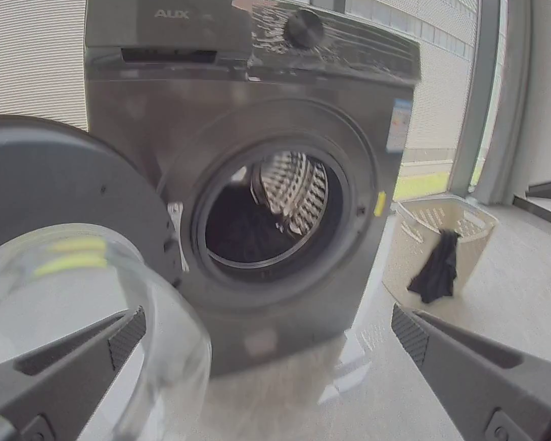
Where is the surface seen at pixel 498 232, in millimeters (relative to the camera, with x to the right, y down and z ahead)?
(1484, 131, 1466)

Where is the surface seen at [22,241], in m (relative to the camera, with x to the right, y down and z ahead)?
(-0.173, 0.022, 0.137)

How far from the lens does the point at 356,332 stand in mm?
834

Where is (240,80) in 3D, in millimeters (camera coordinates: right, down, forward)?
(-47, -189, 324)

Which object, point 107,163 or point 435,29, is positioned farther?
point 435,29

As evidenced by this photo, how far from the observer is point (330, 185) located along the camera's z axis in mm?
531

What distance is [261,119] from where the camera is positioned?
14.70 inches

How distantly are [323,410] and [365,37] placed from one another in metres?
0.83

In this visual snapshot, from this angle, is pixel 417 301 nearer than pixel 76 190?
No

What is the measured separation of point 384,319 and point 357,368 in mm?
239

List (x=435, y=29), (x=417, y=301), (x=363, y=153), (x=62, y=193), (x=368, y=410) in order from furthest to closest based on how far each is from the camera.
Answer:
(x=435, y=29)
(x=417, y=301)
(x=368, y=410)
(x=363, y=153)
(x=62, y=193)

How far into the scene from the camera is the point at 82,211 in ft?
0.62

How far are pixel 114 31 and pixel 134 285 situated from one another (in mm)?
286

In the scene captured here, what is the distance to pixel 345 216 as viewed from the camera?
55.2cm

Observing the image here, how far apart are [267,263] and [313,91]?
1.280 ft

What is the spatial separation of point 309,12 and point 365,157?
0.940 feet

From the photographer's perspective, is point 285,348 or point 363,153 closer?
point 363,153

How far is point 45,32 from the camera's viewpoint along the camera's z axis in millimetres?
552

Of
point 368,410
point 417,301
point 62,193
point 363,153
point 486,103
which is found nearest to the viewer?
point 62,193

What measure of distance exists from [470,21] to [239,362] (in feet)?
7.66

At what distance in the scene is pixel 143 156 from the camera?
324 mm

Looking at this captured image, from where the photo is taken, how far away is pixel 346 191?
1.706ft

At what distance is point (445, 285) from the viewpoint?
73.6cm
